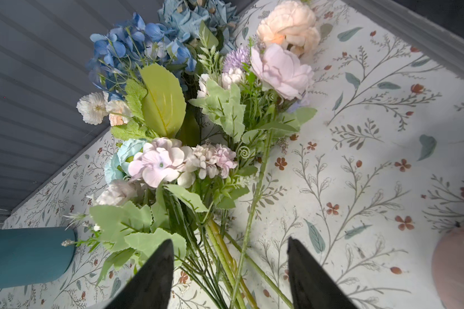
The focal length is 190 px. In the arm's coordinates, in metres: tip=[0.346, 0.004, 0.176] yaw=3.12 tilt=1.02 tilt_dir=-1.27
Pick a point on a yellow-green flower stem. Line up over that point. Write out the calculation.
Yellow-green flower stem: at (236, 296)
Where the gripper would land: (292, 245)
Gap right in the picture: about -0.061 m
Gap up in the picture: about -0.045 m
Picture right, in the arm's axes = (cos(yaw), sin(yaw)) = (cos(3.12), sin(3.12)) = (-1.000, 0.022)
Picture up, in the arm's axes = (-sin(yaw), cos(yaw)) = (-0.022, -1.000)
Move = gap right * picture right + gap up * picture up = -0.061 * (-1.000, 0.022) + (-0.045) * (-0.022, -1.000) = (0.062, 0.044) m
Goal = tip + move = (0.346, 0.004) + (0.062, 0.044) = (0.408, 0.048) m
Length of the move = sqrt(0.062^2 + 0.044^2) = 0.076 m
Lined up to begin with (within 0.02 m)? 0.076 >= 0.02, so no
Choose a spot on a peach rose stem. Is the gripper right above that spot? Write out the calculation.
Peach rose stem: at (233, 241)
Where the gripper would land: (292, 245)
Gap right in the picture: about -0.070 m
Gap up in the picture: about 0.005 m
Picture right, in the arm's axes = (cos(yaw), sin(yaw)) = (cos(3.12), sin(3.12)) = (-1.000, 0.022)
Picture up, in the arm's axes = (-sin(yaw), cos(yaw)) = (-0.022, -1.000)
Move = gap right * picture right + gap up * picture up = -0.070 * (-1.000, 0.022) + 0.005 * (-0.022, -1.000) = (0.070, -0.007) m
Goal = tip + move = (0.346, 0.004) + (0.070, -0.007) = (0.416, -0.003) m
Length of the move = sqrt(0.070^2 + (-0.007)^2) = 0.070 m
Lined up (within 0.02 m)? 0.070 >= 0.02, so no
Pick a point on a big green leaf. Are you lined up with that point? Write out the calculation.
Big green leaf: at (223, 109)
Where the gripper would land: (292, 245)
Gap right in the picture: about -0.042 m
Gap up in the picture: about 0.136 m
Picture right, in the arm's axes = (cos(yaw), sin(yaw)) = (cos(3.12), sin(3.12)) = (-1.000, 0.022)
Picture up, in the arm's axes = (-sin(yaw), cos(yaw)) = (-0.022, -1.000)
Move = gap right * picture right + gap up * picture up = -0.042 * (-1.000, 0.022) + 0.136 * (-0.022, -1.000) = (0.039, -0.137) m
Goal = tip + move = (0.346, 0.004) + (0.039, -0.137) = (0.385, -0.133) m
Length of the move = sqrt(0.039^2 + (-0.137)^2) = 0.142 m
Lined up (within 0.02 m)? 0.142 >= 0.02, so no
